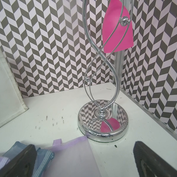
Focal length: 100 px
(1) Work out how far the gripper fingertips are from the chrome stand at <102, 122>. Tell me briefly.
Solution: Close to 18.7 cm.
